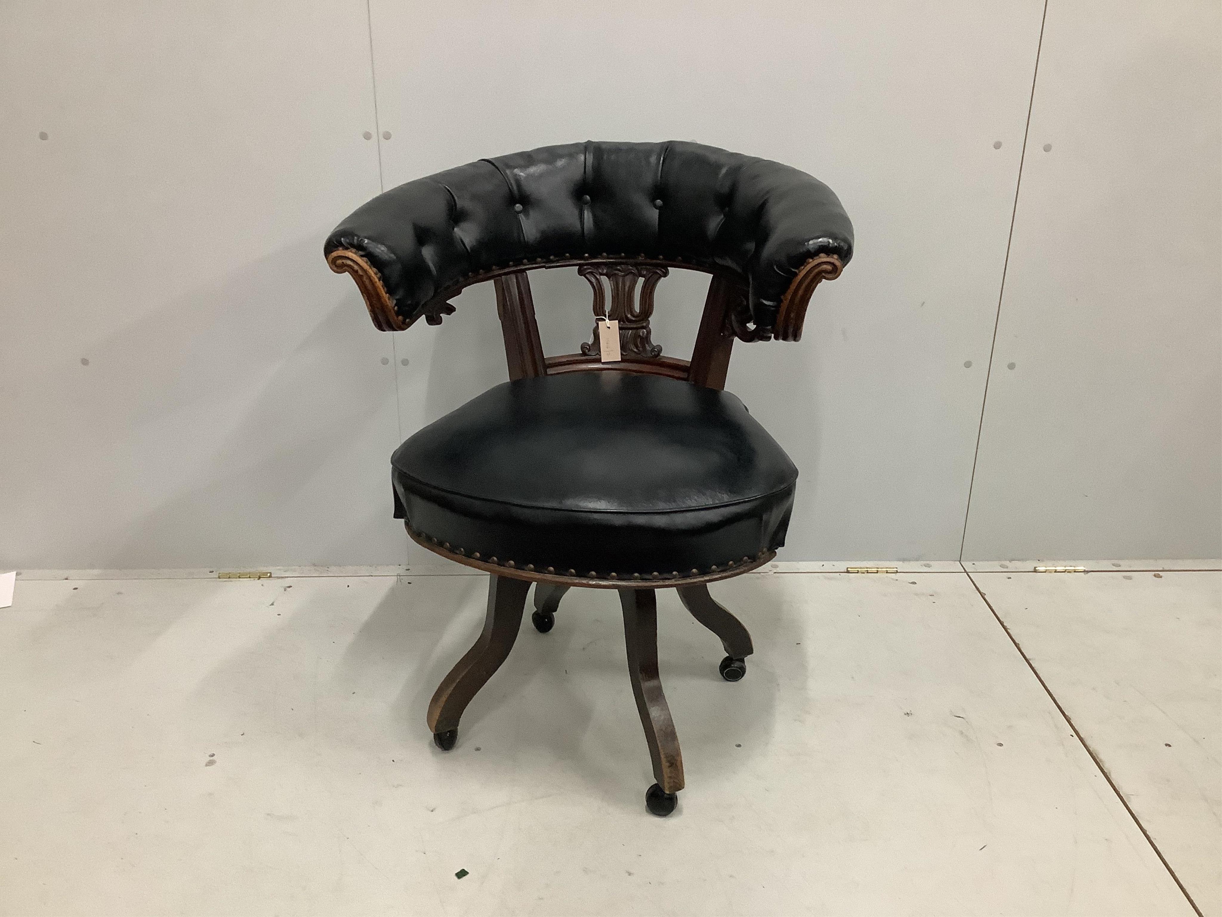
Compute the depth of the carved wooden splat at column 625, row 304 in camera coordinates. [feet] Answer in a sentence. The carved wooden splat at column 625, row 304 sits about 5.2 feet away.
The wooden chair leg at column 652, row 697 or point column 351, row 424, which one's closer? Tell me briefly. The wooden chair leg at column 652, row 697, it seems.
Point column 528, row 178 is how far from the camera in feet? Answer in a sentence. It's about 5.0 feet away.
